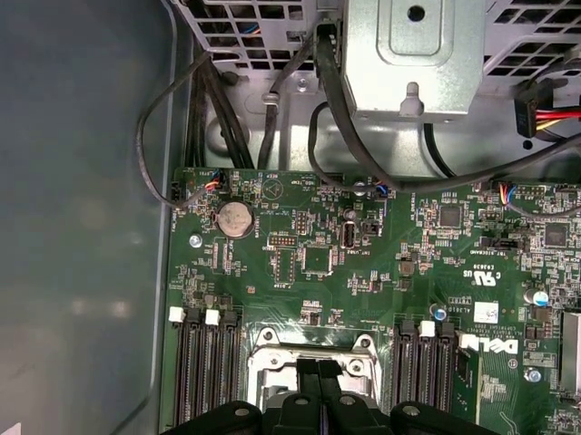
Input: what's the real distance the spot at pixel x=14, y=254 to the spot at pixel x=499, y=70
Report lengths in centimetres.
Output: 24.3
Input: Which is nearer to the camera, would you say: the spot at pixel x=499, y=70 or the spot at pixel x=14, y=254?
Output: spot at pixel x=14, y=254
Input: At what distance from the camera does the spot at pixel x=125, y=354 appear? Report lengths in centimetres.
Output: 17.6
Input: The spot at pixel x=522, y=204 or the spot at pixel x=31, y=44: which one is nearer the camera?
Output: spot at pixel x=31, y=44
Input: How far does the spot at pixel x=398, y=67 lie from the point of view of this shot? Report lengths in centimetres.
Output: 12.6
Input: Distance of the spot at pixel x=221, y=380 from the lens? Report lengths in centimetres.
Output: 20.8
